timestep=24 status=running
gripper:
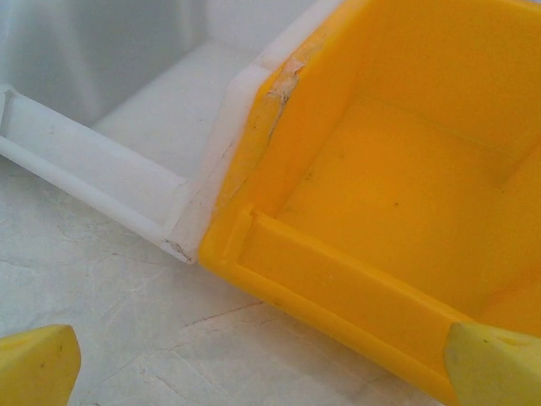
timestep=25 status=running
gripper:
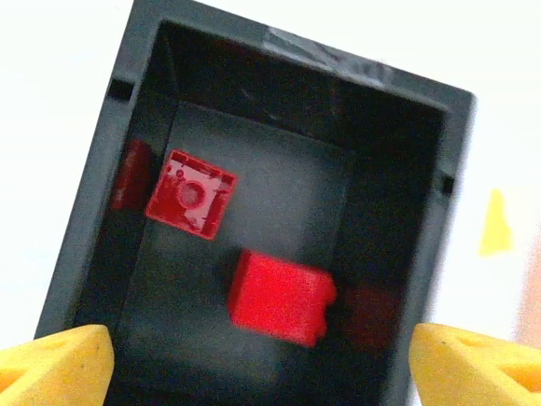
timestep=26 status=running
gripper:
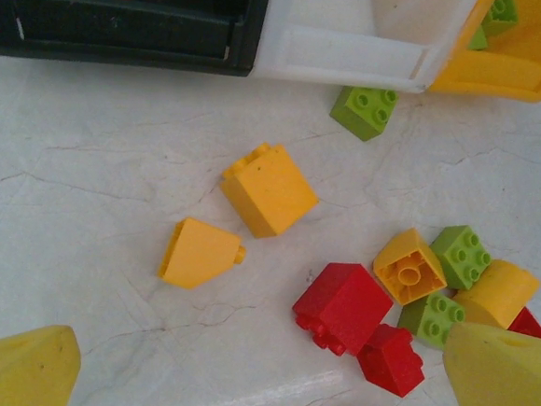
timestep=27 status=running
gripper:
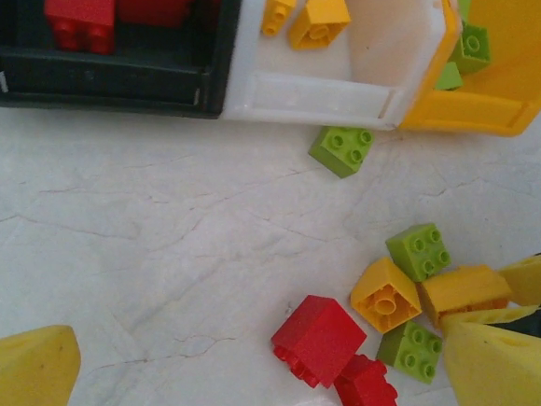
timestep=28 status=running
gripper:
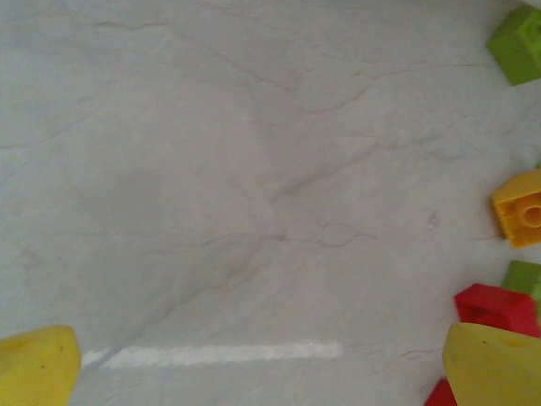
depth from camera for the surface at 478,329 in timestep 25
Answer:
0.213 m
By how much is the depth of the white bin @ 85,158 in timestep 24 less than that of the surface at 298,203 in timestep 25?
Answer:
0.052 m
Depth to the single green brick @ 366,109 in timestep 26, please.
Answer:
0.233 m
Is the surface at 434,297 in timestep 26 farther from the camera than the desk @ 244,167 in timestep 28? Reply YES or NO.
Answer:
YES
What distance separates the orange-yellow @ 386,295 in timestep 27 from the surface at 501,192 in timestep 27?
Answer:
0.167 m
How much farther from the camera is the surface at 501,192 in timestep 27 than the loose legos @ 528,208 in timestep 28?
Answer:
0.118 m
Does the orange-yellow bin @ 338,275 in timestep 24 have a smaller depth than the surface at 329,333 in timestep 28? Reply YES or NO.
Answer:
YES
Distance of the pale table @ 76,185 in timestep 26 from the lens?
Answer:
0.180 m
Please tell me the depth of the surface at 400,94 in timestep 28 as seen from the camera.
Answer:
0.192 m
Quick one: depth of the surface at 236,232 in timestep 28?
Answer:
0.160 m
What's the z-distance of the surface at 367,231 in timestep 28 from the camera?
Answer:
0.186 m
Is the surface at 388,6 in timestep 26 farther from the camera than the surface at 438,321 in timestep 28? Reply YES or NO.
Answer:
YES
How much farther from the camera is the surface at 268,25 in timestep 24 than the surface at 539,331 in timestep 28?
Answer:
0.059 m
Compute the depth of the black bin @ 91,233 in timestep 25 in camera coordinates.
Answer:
0.107 m
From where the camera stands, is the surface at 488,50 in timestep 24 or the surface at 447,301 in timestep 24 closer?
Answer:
The surface at 447,301 in timestep 24
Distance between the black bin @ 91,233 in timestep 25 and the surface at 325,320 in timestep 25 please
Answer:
0.121 m
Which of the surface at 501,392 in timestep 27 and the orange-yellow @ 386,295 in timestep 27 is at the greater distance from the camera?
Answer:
The orange-yellow @ 386,295 in timestep 27
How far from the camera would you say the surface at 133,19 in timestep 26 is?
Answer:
0.162 m
